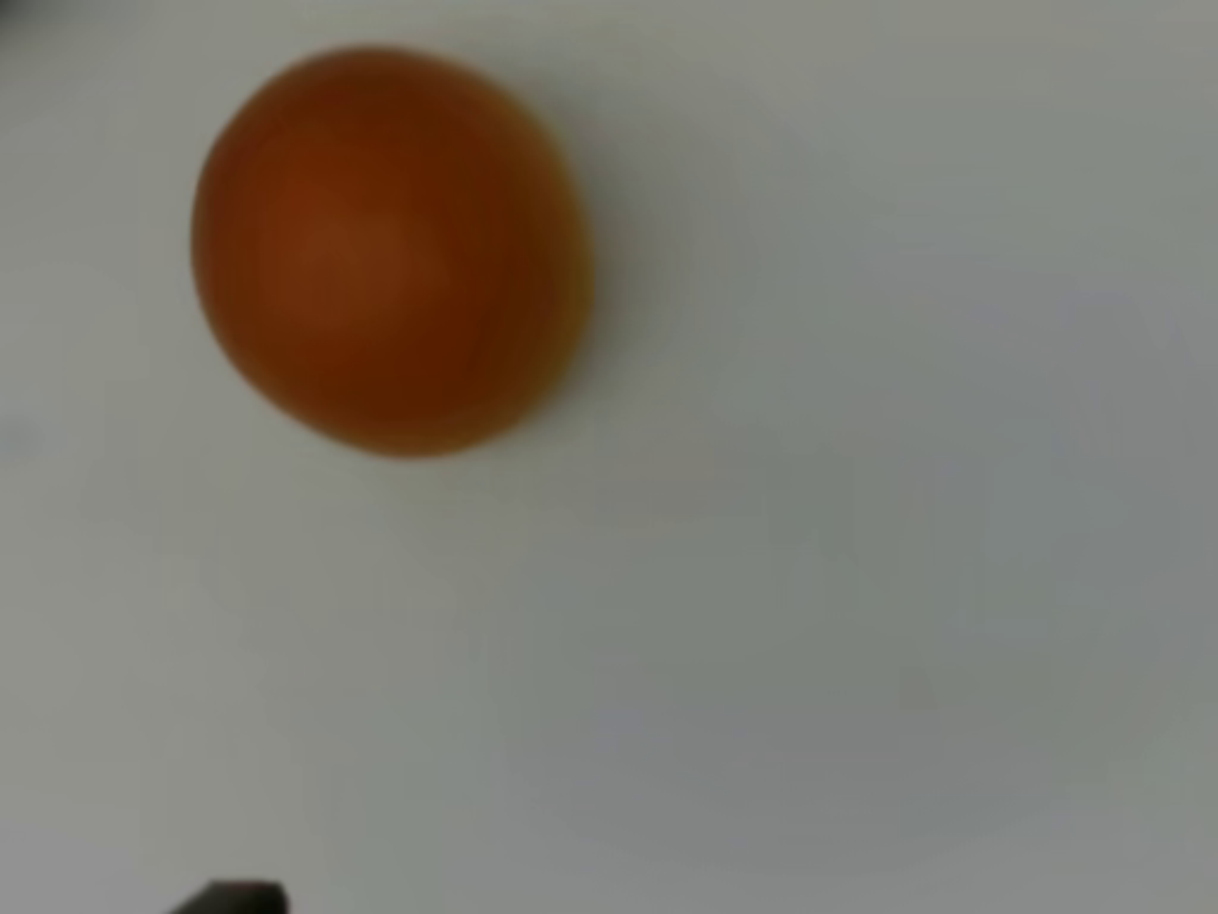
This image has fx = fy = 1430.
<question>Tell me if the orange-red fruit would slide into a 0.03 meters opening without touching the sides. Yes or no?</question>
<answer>No</answer>
